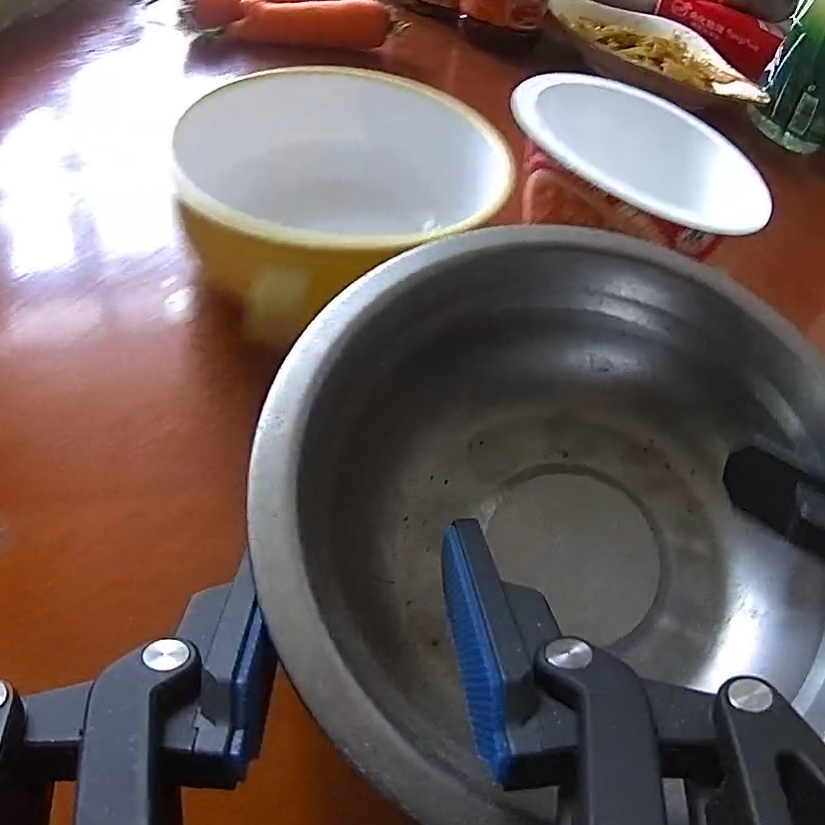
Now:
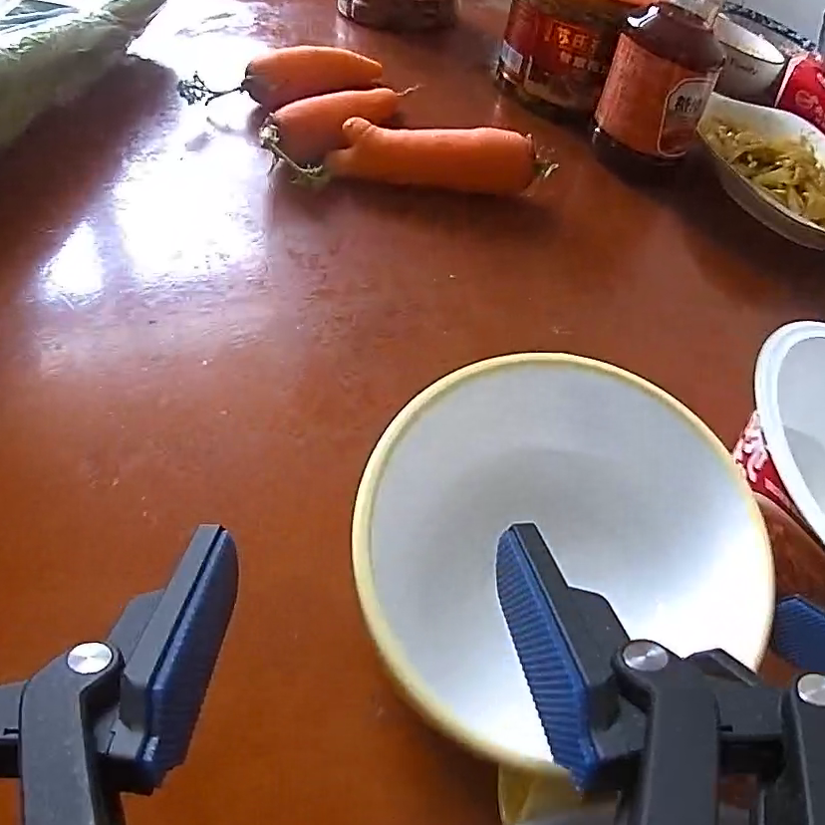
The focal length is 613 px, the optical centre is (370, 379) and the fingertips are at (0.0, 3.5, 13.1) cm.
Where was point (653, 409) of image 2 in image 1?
[424, 106]
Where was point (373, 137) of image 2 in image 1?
[260, 8]
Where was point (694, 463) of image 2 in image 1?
[462, 142]
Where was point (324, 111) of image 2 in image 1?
out of view
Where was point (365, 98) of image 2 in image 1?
out of view
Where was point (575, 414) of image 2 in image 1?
[365, 118]
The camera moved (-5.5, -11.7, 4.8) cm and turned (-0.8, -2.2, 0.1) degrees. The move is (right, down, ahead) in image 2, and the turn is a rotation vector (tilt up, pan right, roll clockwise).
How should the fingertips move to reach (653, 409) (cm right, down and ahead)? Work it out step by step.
Match in image 1: (424, 106)
Lens distortion: too large to triangulate
Estimated depth ≈ 16.6 cm
Right of the camera ≈ 8.3 cm
Down from the camera ≈ 0.9 cm
Offset = (right, down, depth) − fingertips = (8.3, 0.9, 16.6) − (0.0, 3.5, 13.1) = (8.3, -2.6, 3.5) cm
Would closing now pinch that exact spot? no
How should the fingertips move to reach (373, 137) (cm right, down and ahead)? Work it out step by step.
Match in image 1: (260, 8)
Lens distortion: too large to triangulate
Estimated depth ≈ 27.2 cm
Right of the camera ≈ 0.1 cm
Down from the camera ≈ -11.3 cm
Offset = (right, down, depth) − fingertips = (0.1, -11.3, 27.2) − (0.0, 3.5, 13.1) = (0.1, -14.8, 14.1) cm
Would closing now pinch that exact spot? no
